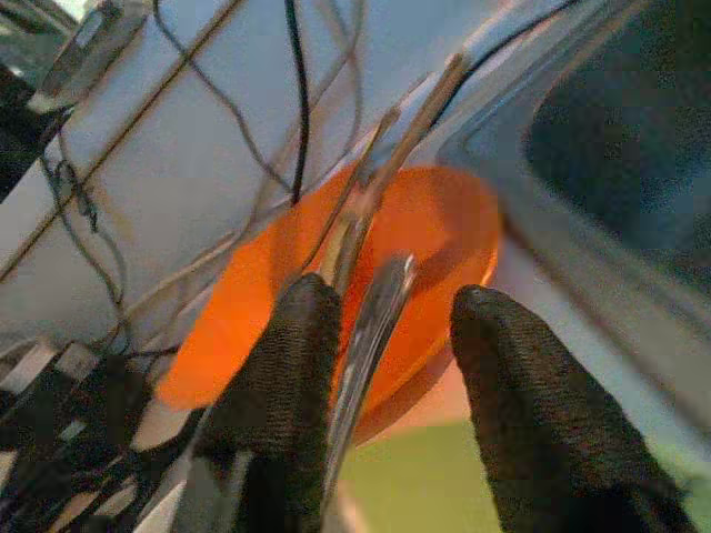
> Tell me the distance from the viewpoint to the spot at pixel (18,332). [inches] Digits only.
20.0
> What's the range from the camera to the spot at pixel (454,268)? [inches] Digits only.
9.7
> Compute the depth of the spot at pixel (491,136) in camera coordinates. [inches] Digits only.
13.4
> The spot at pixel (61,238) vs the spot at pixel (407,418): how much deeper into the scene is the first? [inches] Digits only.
9.6
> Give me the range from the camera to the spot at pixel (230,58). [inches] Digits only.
14.7
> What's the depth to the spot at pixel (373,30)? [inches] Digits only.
15.1
